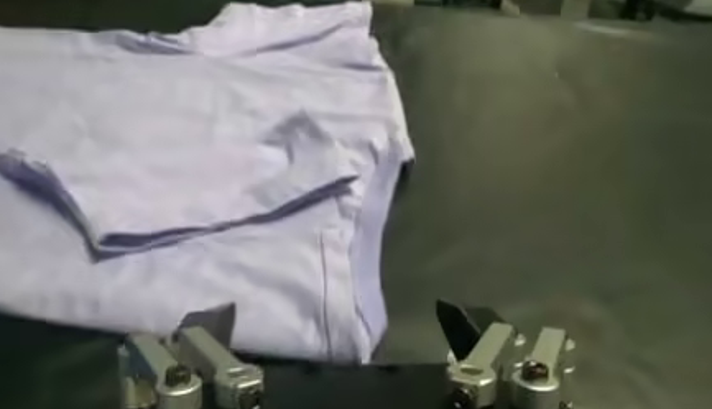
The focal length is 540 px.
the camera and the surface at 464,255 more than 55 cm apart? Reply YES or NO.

NO

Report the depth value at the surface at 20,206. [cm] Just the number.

31.4

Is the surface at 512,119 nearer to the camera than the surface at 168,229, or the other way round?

surface at 168,229

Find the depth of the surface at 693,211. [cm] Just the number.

32.6

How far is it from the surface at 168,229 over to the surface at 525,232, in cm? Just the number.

20.0

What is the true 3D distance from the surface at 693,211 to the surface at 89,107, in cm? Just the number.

41.4

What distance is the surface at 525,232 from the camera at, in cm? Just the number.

31.2

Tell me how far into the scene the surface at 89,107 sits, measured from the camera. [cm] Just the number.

40.1

